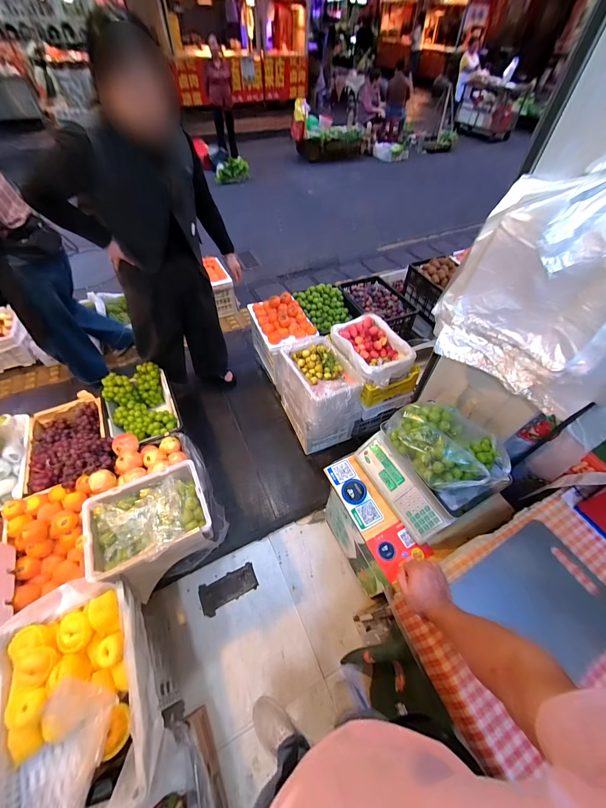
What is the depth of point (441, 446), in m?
0.793
